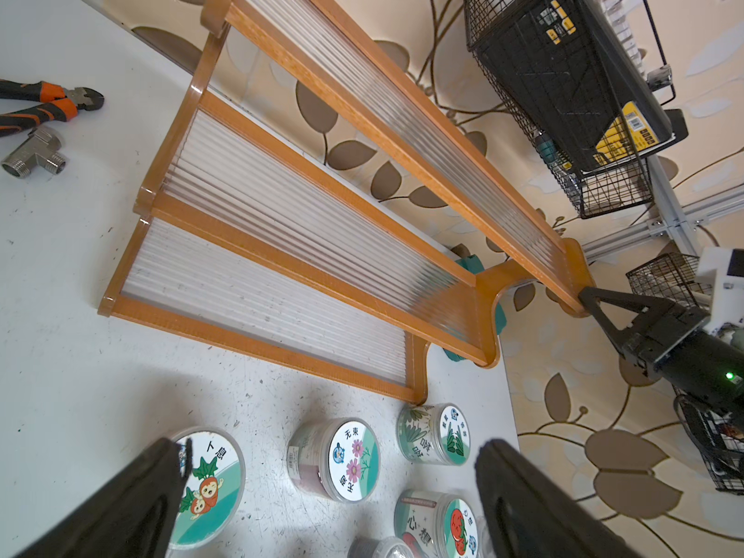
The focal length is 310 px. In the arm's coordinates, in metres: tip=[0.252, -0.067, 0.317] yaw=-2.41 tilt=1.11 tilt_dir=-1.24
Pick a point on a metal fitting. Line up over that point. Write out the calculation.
Metal fitting: at (37, 152)
Spot straight below the gripper: (141, 459)
Offset right in the picture ≈ -0.169 m
Offset up in the picture ≈ 0.265 m
Picture right, in the arm's axes = (cos(yaw), sin(yaw)) = (cos(-2.41), sin(-2.41)) = (-0.744, -0.668)
Picture up, in the arm's axes = (-sin(yaw), cos(yaw)) = (0.668, -0.744)
Move = offset right × picture right + offset up × picture up = -0.169 × (-0.744, -0.668) + 0.265 × (0.668, -0.744) = (0.303, -0.084) m
Target = tip + move = (0.252, -0.067) + (0.303, -0.084) = (0.555, -0.151) m
Length of the move = √(0.303² + (-0.084)²) = 0.314 m
Lined up already (within 0.02 m)? 0.314 ≥ 0.02, so no
